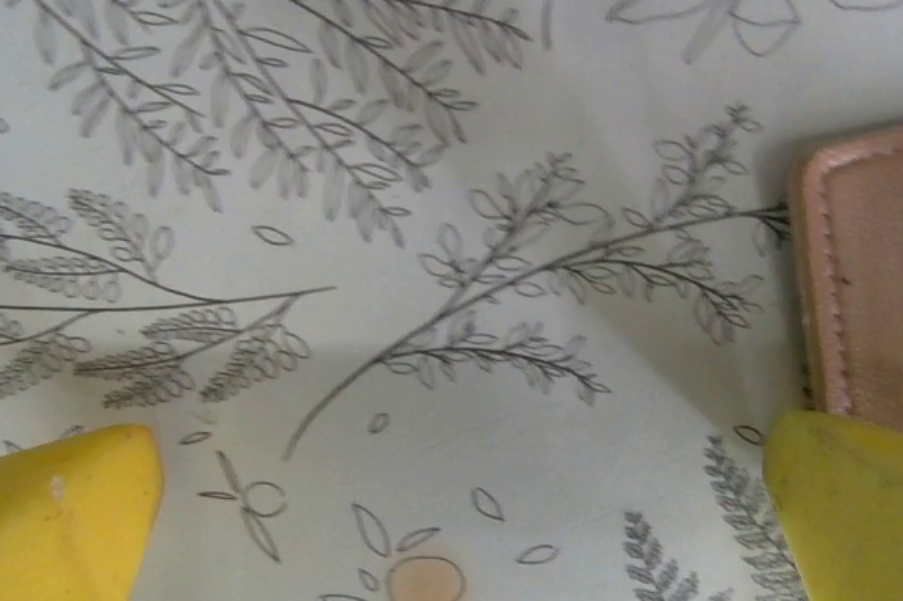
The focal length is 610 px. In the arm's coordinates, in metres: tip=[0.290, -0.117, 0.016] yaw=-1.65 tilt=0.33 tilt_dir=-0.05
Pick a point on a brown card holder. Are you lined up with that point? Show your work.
Brown card holder: at (856, 201)
Spot straight below the gripper: (461, 440)
Error right in the image ≈ 0.058 m
Error up in the image ≈ 0.038 m
Image right, in the arm's axes = (cos(yaw), sin(yaw)) = (cos(-1.65), sin(-1.65)) = (-0.079, -0.997)
Image up, in the arm's axes = (-sin(yaw), cos(yaw)) = (0.997, -0.079)
Move = error right × image right + error up × image up = 0.058 × (-0.079, -0.997) + 0.038 × (0.997, -0.079) = (0.033, -0.061) m
Target = tip + move = (0.290, -0.117) + (0.033, -0.061) = (0.323, -0.178) m
Distance to move = √(0.033² + (-0.061)²) = 0.069 m
Lined up (within 0.02 m)? 0.069 ≥ 0.02, so no
